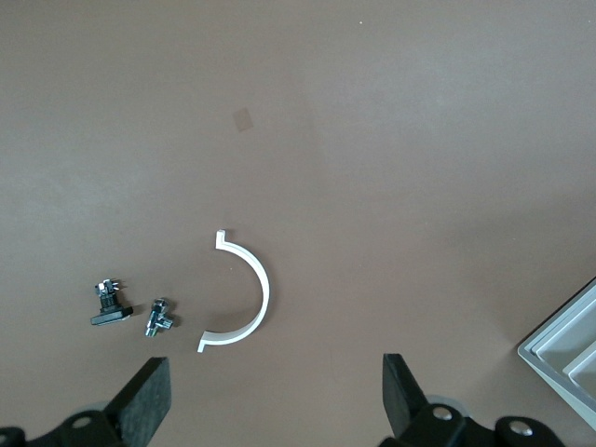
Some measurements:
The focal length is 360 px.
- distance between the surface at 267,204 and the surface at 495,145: 0.349 m.
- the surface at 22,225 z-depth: 0.547 m.
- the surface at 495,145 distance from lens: 0.530 m.
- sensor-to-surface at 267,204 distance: 0.542 m.
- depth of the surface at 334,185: 0.538 m.
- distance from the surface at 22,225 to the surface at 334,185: 0.479 m.
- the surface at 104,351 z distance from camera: 0.577 m.
